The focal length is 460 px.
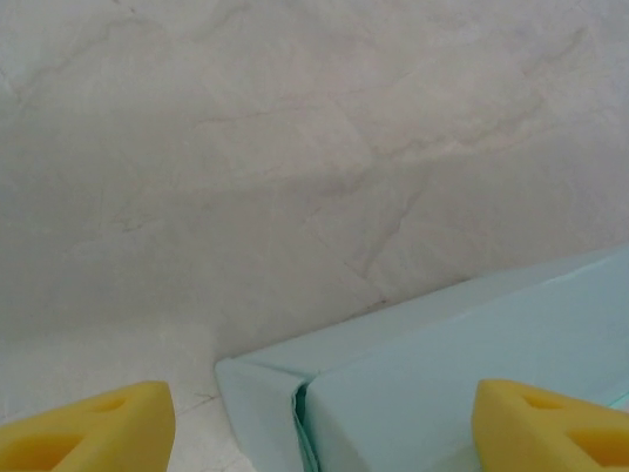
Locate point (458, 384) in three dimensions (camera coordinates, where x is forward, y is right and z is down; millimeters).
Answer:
(103, 32, 33)

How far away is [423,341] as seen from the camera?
0.113m

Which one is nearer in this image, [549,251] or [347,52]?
[347,52]

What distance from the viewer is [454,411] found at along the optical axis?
0.318 ft

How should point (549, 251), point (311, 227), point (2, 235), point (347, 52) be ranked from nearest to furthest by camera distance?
point (2, 235), point (311, 227), point (347, 52), point (549, 251)

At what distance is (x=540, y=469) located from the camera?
0.221ft

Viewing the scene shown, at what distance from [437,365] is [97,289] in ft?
0.472

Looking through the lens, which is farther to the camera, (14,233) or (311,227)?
(311,227)

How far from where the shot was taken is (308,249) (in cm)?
22.9

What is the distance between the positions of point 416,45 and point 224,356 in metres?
0.221

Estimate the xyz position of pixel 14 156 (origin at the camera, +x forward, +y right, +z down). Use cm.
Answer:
(18.9, -12.4, -3.3)

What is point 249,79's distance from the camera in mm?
239

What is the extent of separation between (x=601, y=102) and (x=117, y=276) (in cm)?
36.4

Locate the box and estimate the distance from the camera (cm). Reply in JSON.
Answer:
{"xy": [501, 348], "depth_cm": 11.5}

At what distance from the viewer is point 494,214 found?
0.282 metres

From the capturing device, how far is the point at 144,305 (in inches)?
7.68

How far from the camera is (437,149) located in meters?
0.276
